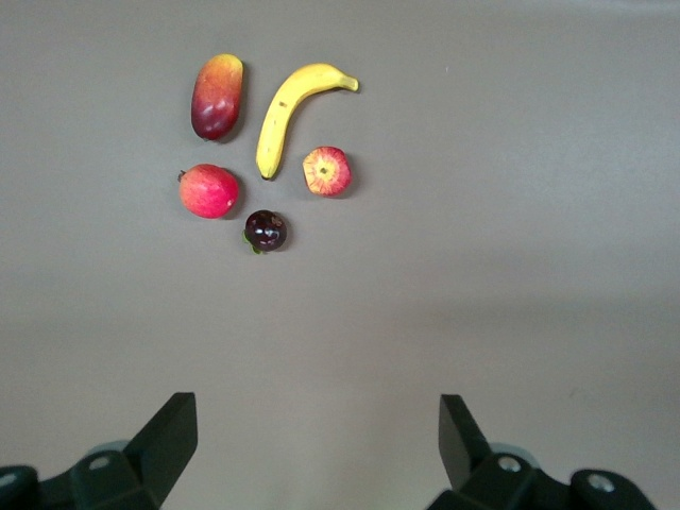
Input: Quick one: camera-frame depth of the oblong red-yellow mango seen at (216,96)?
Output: 562 millimetres
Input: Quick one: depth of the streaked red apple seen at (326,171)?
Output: 555 millimetres
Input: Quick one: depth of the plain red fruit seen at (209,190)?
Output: 566 millimetres
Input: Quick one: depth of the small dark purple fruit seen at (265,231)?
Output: 582 millimetres
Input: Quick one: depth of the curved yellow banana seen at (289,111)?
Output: 577 millimetres
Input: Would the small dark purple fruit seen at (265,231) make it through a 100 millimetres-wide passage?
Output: Yes
